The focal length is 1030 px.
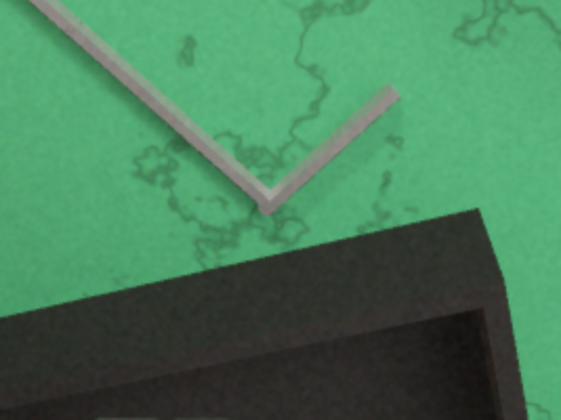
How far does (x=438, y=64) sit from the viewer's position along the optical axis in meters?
0.160

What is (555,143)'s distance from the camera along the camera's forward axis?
0.545 ft

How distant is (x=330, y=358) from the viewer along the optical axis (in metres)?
0.181

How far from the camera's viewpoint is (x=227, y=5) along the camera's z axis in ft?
0.512

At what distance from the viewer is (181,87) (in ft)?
0.531

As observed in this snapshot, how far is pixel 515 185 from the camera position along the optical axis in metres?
0.169

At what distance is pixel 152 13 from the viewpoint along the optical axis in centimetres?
15.7
